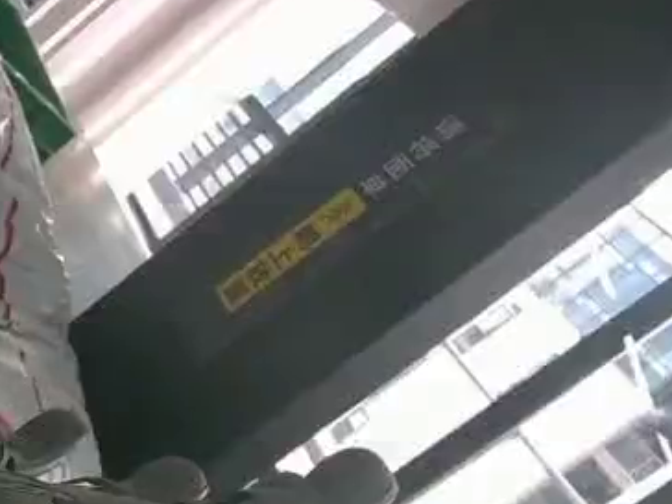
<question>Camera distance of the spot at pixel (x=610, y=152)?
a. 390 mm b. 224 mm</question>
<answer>a</answer>
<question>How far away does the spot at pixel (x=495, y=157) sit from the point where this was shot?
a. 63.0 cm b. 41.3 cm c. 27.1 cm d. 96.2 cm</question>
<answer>b</answer>
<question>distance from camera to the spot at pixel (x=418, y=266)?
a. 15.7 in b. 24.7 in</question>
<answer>a</answer>
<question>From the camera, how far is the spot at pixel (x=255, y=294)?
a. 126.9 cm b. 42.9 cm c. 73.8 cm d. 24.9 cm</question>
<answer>b</answer>
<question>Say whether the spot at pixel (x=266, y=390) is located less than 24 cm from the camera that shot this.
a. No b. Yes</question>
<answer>a</answer>
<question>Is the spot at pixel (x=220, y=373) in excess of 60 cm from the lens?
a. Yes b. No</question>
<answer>b</answer>
